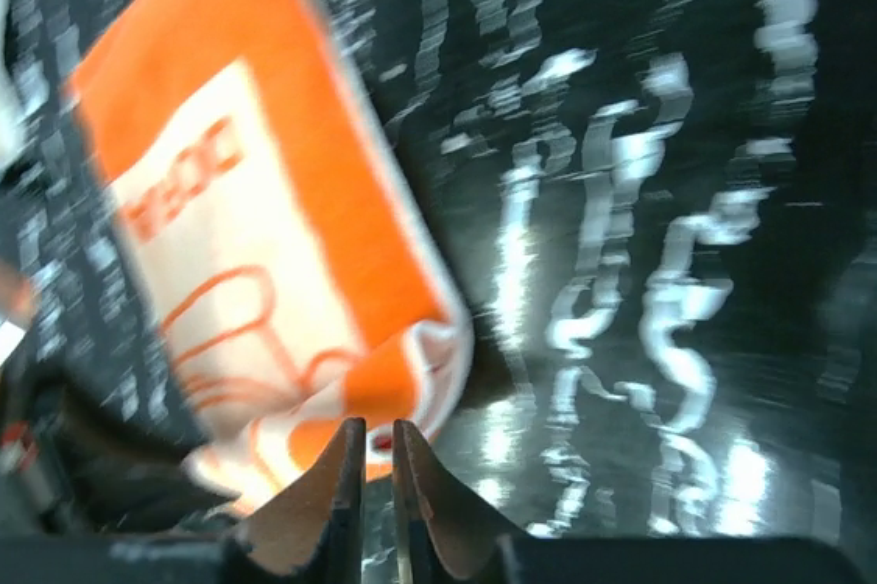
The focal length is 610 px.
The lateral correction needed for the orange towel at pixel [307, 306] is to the left.
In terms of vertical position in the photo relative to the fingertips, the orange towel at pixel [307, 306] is further up.
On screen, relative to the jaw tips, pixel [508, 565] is lower.
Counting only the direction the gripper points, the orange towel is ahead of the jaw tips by 5.7 in.
